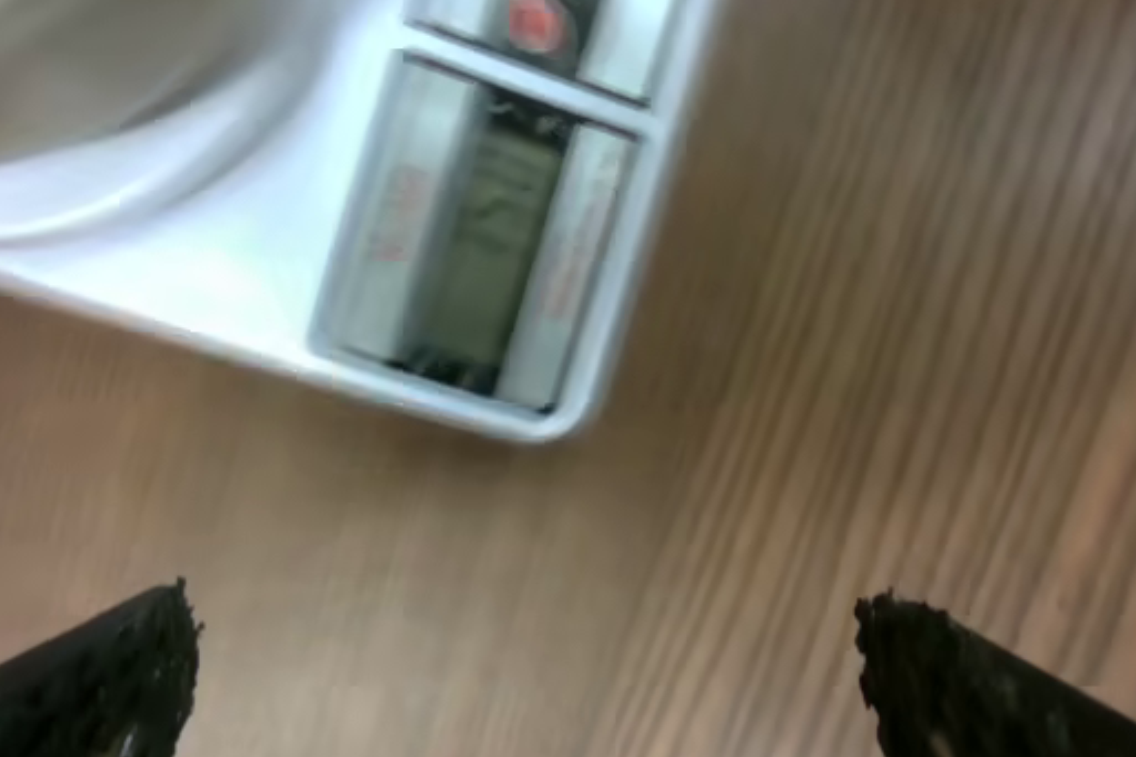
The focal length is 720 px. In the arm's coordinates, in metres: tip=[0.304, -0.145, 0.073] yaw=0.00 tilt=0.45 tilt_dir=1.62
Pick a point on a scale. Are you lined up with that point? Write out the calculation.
Scale: at (364, 222)
Spot straight below the gripper: (551, 512)
Error right in the image ≈ -0.040 m
Error up in the image ≈ 0.067 m
Image right, in the arm's axes = (cos(yaw), sin(yaw)) = (cos(0.00), sin(0.00)) = (1.000, 0.000)
Image up, in the arm's axes = (-sin(yaw), cos(yaw)) = (0.000, 1.000)
Move = error right * image right + error up * image up = -0.040 * (1.000, 0.000) + 0.067 * (0.000, 1.000) = (-0.040, 0.067) m
Goal = tip + move = (0.304, -0.145) + (-0.040, 0.067) = (0.264, -0.078) m
Length of the move = sqrt((-0.040)^2 + 0.067^2) = 0.078 m
Lined up (within 0.02 m)? 0.078 >= 0.02, so no
